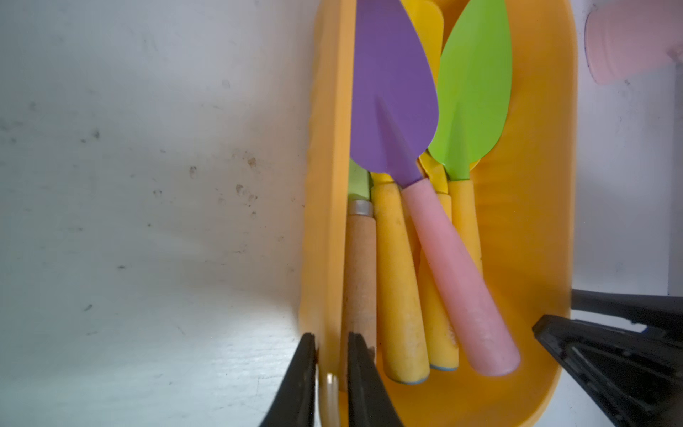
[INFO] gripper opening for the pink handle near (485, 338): 0.9 inches.
